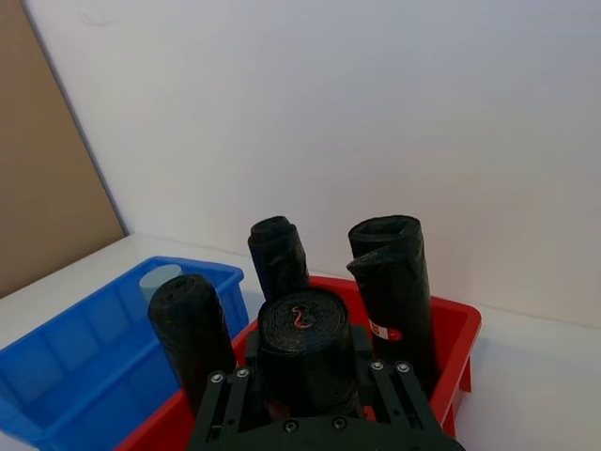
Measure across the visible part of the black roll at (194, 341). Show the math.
Actual size ≈ 3.9 cm
Opposite edges: (166, 355), (225, 327)
Apparent size = √((225 - 166)² + (355 - 327)²) = 65 px
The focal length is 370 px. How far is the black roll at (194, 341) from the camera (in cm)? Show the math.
Distance = focal length · actual size / apparent size = 370 · 3.9 / 65 = 22.2 cm
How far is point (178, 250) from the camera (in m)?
0.698
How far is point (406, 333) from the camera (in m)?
0.252
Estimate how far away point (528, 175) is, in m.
0.313
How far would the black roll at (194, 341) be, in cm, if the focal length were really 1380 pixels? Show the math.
Distance = focal length · actual size / apparent size = 1380 · 3.9 / 65 = 82.8 cm
